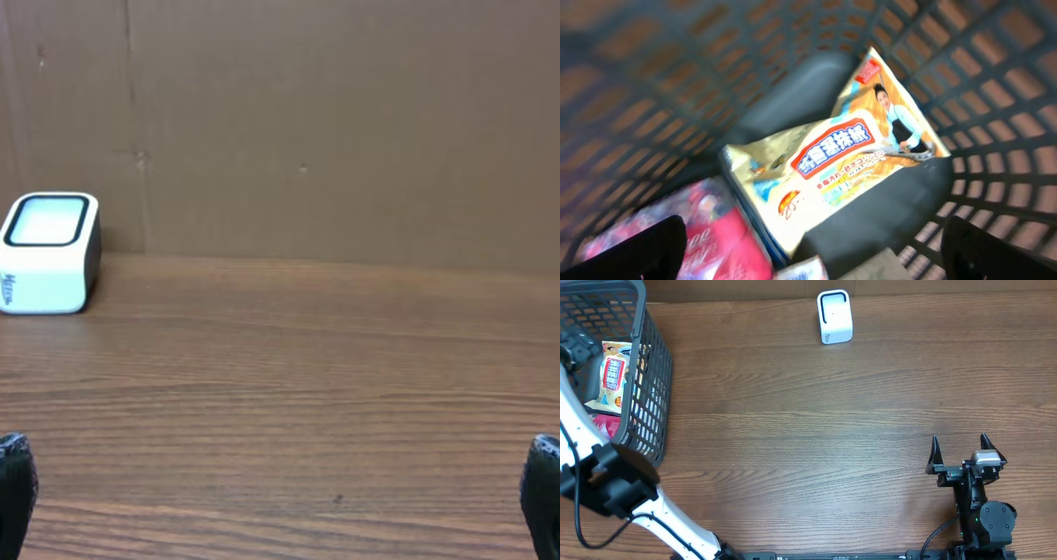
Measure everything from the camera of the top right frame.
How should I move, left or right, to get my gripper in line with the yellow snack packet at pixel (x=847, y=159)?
right
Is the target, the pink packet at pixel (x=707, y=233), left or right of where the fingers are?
left
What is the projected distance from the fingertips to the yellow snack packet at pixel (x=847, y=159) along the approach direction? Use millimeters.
approx. 148 millimeters
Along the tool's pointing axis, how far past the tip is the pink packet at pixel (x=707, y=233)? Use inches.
approx. 3.8 inches
